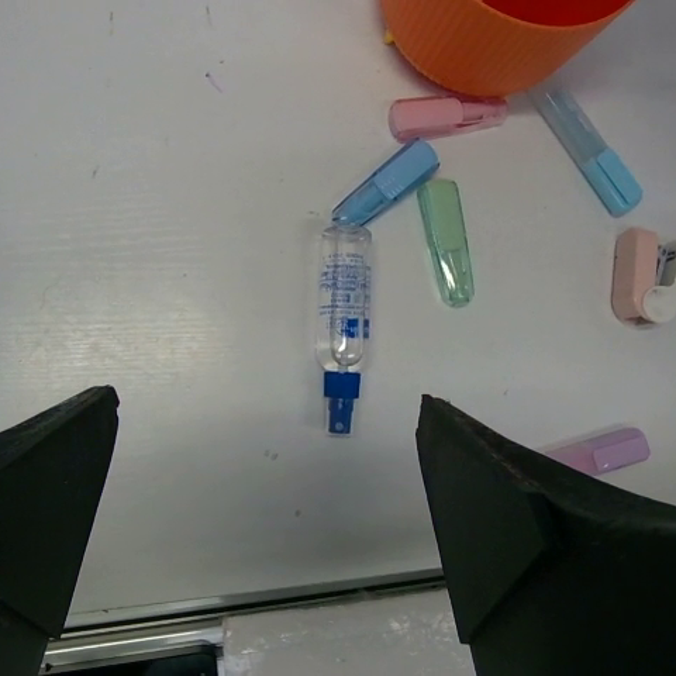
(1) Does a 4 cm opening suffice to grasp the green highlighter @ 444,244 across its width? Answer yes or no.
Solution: yes
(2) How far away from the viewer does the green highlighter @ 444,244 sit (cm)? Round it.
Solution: 36 cm
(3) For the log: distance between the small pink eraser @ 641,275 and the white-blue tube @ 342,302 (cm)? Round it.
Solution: 21 cm
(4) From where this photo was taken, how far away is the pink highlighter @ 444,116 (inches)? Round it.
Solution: 15 in
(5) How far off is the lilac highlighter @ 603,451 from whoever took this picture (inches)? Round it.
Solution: 14 in
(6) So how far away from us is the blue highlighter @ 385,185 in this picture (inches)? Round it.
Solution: 14 in
